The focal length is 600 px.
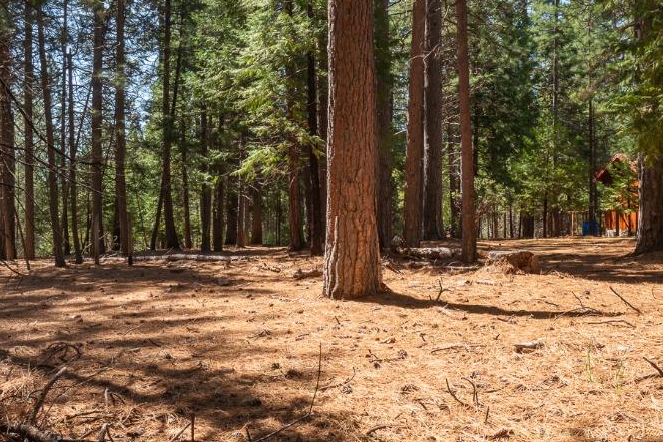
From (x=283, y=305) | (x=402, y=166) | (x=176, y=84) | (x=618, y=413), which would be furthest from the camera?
(x=402, y=166)

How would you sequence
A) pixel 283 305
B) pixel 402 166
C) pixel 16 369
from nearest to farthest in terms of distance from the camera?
1. pixel 16 369
2. pixel 283 305
3. pixel 402 166

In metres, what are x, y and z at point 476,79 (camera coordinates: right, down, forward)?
(3.93, -3.97, 16.67)

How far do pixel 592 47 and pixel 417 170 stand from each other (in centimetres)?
1543

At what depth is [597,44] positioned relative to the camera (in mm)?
22618

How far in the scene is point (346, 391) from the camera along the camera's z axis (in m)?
3.87

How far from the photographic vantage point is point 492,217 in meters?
43.7

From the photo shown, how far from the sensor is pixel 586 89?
1085cm

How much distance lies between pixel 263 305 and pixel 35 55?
10.6 meters

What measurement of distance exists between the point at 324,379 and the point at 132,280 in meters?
6.98

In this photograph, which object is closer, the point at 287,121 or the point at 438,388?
the point at 438,388

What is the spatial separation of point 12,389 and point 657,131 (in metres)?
8.02

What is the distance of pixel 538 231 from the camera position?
53688mm

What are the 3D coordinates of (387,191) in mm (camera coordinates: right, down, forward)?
(1163, -710, 13401)

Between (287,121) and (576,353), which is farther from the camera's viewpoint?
(287,121)

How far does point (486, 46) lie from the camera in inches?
651

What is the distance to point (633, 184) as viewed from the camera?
2694 cm

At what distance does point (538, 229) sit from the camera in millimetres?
54609

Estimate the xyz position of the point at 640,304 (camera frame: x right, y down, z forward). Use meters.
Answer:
(3.07, 0.78, 6.52)

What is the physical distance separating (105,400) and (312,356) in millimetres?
1580

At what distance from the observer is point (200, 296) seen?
314 inches

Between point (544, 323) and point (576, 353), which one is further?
point (544, 323)

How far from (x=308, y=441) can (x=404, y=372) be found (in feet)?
4.20
